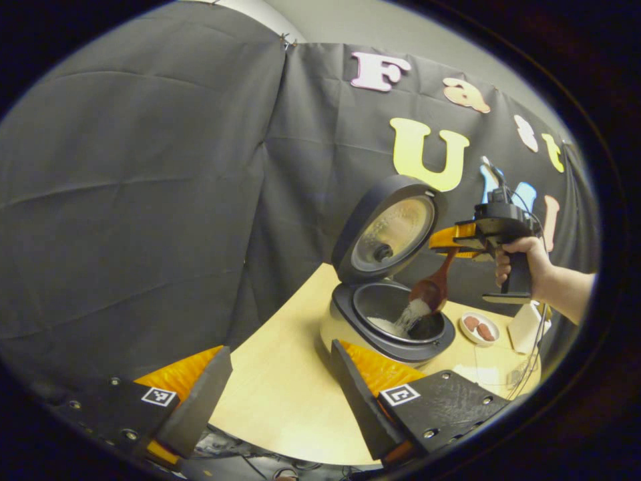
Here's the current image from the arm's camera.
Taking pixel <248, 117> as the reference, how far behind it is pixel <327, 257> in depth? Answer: 0.282 meters
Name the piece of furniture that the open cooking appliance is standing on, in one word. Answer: table
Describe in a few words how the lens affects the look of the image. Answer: fisheye distortion with dark edges
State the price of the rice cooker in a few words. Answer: can't tell from the photo
